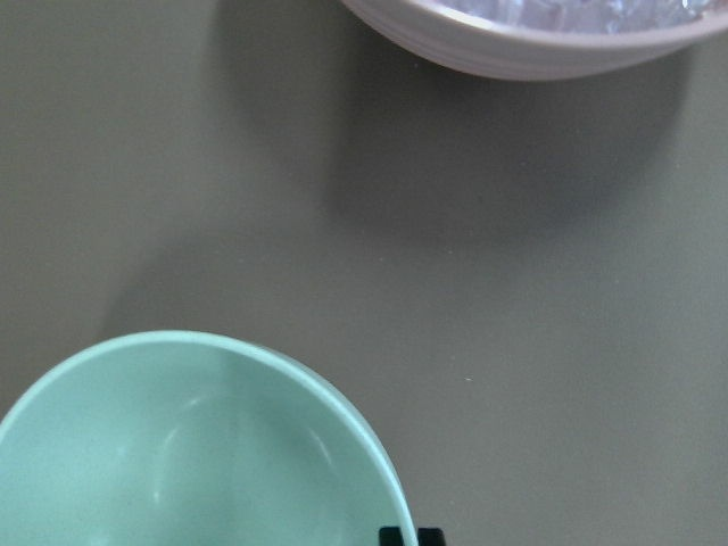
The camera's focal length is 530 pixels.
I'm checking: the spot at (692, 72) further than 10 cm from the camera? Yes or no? Yes
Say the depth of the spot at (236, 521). Around 19.3 cm
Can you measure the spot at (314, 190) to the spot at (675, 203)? Around 14.9 cm
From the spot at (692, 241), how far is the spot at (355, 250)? Around 13.9 cm
